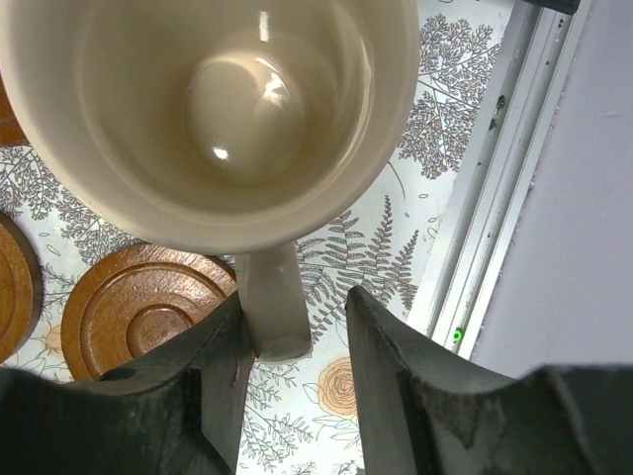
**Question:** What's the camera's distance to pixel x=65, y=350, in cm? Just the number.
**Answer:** 23.7

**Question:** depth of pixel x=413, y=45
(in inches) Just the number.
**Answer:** 3.9

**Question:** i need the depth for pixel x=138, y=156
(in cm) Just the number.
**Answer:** 10.9

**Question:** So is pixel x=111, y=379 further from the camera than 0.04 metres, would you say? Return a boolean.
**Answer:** True

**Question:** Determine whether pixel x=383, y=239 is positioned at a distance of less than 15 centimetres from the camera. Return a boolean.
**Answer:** False

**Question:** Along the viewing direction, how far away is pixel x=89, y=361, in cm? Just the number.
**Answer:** 23.9

